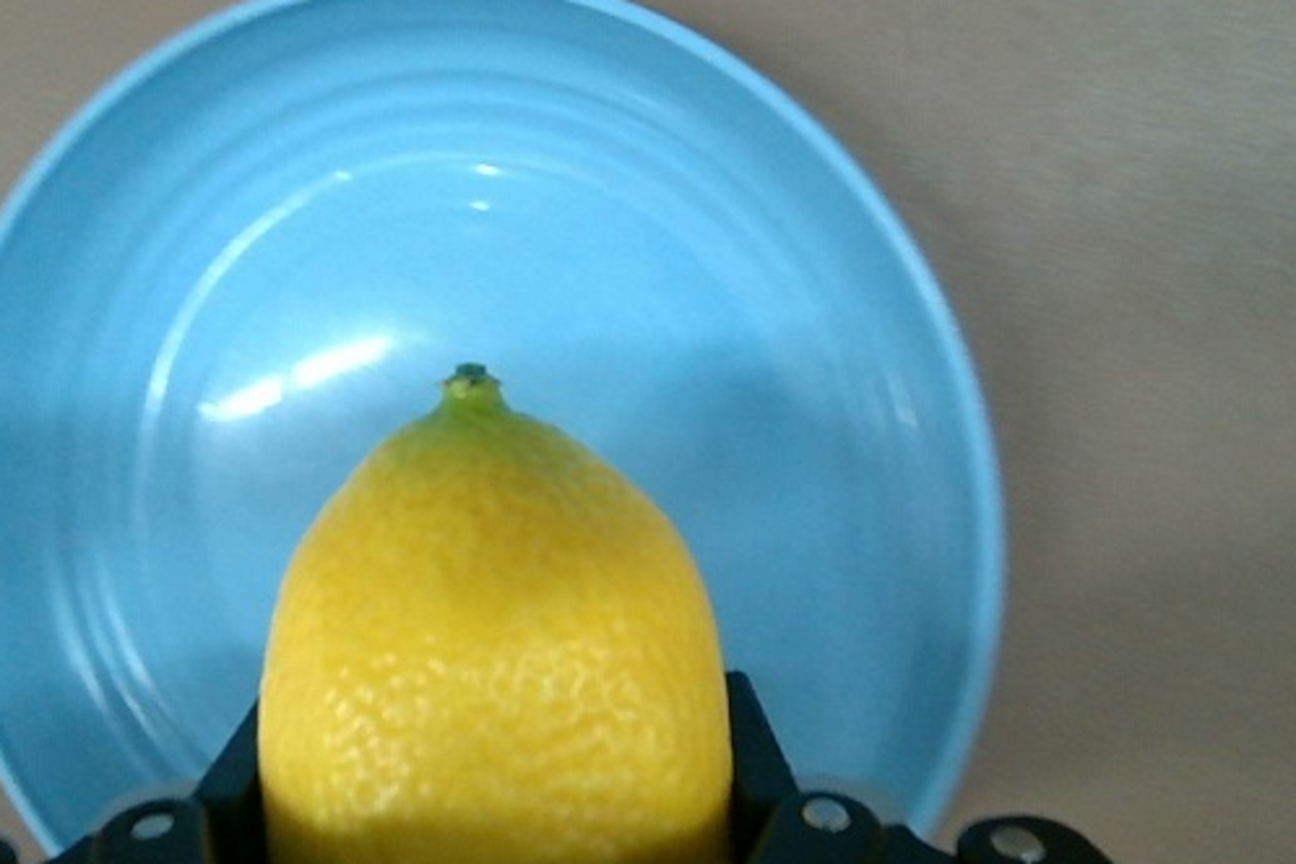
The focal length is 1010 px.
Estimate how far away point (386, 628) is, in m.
0.114
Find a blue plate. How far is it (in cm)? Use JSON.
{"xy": [373, 180], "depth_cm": 19.2}
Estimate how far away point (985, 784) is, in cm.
18.8
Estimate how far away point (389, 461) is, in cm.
13.4
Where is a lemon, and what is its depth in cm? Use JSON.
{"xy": [495, 703], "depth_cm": 11.0}
